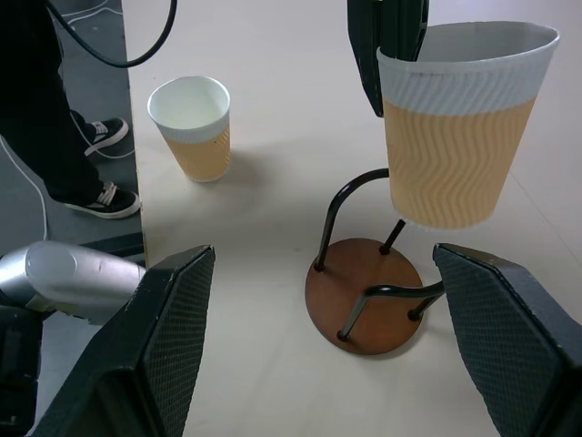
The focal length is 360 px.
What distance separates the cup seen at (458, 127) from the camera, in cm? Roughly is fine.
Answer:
Maybe 15 centimeters.
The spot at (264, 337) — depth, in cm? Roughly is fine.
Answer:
30 centimeters.
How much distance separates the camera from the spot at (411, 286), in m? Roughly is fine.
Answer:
Around 0.32 meters.
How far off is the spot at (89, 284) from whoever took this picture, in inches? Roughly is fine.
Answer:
I'd say 16 inches.
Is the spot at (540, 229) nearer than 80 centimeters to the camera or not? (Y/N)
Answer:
Y.
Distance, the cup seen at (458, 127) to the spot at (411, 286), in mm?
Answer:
Looks like 196 millimeters.
